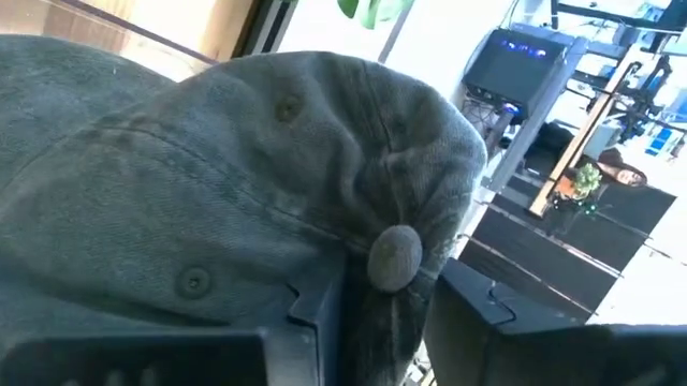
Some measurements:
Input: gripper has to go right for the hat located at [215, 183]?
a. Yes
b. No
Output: b
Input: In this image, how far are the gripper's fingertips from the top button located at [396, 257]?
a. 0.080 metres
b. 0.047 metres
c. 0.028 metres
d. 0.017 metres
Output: c
